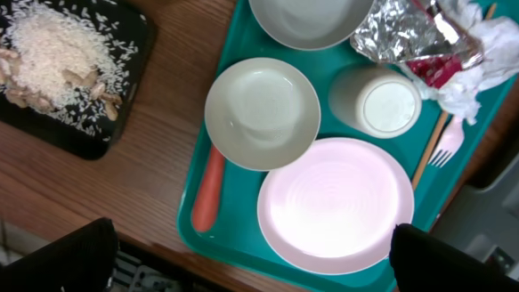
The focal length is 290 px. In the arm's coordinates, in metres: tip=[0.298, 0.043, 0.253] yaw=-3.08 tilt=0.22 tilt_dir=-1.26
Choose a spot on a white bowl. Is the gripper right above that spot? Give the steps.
White bowl: pixel (263, 110)
Spot straight below the gripper: (266, 110)
Offset right in the image: about -0.003 m
Offset up in the image: about -0.001 m
Image right, in the arm's axes = (cos(yaw), sin(yaw)) = (cos(-3.08), sin(-3.08)) = (-0.998, -0.062)
Image up, in the arm's axes = (-sin(yaw), cos(yaw)) = (0.062, -0.998)
Move = offset right * image right + offset up * image up = -0.003 * (-0.998, -0.062) + (-0.001) * (0.062, -0.998) = (0.003, 0.001) m
Goal = tip + move = (0.298, 0.043) + (0.003, 0.001) = (0.301, 0.044) m
Length of the move = sqrt(0.003^2 + 0.001^2) = 0.003 m
Lined up (within 0.02 m)? 0.003 < 0.02, so yes
